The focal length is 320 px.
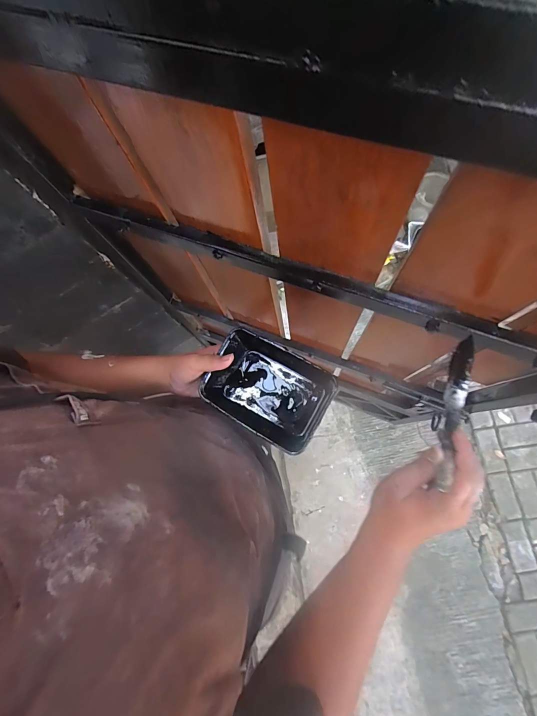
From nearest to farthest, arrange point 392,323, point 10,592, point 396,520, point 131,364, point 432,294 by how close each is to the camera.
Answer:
point 10,592 < point 396,520 < point 432,294 < point 131,364 < point 392,323

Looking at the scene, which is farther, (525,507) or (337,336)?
(525,507)

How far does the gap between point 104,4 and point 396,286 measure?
0.367m

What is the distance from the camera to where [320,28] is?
0.172 m

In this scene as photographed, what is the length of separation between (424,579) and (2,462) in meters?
1.769

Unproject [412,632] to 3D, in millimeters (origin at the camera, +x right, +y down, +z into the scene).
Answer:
(613, 1167, 1348)

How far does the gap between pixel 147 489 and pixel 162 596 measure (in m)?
0.074

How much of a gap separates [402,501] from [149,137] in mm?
479

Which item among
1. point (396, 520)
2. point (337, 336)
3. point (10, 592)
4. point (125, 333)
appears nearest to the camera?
point (10, 592)

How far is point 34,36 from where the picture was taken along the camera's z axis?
0.809ft

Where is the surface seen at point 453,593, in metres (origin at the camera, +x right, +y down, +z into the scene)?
(0.817, 1.043, 1.404)

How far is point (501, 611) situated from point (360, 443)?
0.901m

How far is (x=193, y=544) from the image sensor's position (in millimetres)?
233

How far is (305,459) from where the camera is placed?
1.496 m

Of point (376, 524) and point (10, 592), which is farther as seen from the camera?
point (376, 524)

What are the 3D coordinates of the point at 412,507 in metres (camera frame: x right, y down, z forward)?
(0.147, 0.152, 0.323)

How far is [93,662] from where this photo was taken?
0.148 metres

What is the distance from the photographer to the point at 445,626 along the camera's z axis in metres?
1.366

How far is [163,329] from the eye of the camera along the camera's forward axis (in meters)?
1.122

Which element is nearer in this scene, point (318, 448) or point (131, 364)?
point (131, 364)

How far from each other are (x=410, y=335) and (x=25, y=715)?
2.400 ft

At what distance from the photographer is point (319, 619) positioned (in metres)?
0.345

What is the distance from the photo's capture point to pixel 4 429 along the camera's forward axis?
0.201 meters
